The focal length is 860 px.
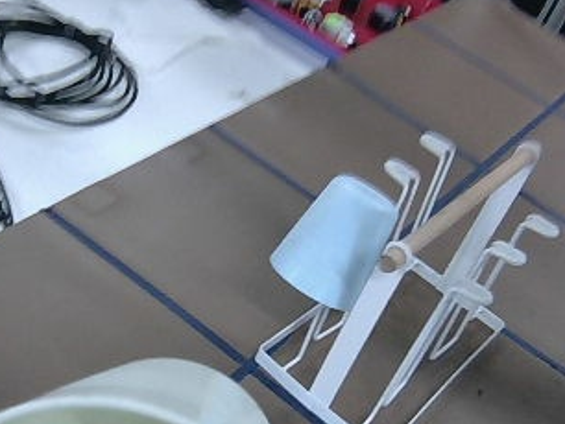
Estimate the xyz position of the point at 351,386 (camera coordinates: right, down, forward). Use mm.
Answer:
(58, 146, 708)

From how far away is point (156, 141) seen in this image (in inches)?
39.83

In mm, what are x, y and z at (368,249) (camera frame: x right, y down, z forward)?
(63, 28, 631)

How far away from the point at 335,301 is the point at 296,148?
1.123ft

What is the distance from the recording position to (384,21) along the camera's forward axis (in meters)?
1.36

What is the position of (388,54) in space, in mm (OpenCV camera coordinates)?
(142, -211, 1181)

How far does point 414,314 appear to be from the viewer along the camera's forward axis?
31.55 inches

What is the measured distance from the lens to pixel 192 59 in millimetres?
1168

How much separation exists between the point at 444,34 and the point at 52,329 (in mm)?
829

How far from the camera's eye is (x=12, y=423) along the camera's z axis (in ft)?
0.59

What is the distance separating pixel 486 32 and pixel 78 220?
0.81m

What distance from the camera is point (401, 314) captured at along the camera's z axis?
796mm

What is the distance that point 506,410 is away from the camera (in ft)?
2.44

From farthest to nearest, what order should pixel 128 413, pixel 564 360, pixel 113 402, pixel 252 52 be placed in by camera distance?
pixel 252 52 > pixel 564 360 > pixel 128 413 > pixel 113 402

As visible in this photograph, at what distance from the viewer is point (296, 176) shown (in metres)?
0.91

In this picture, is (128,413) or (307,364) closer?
(128,413)

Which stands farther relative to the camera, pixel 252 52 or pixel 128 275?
pixel 252 52

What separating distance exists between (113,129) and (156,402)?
0.87m

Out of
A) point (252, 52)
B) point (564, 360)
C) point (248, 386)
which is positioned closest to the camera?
point (248, 386)

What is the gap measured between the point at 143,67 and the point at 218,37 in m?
0.16

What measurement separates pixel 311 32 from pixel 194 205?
0.52 meters

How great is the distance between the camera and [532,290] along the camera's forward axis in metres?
0.89
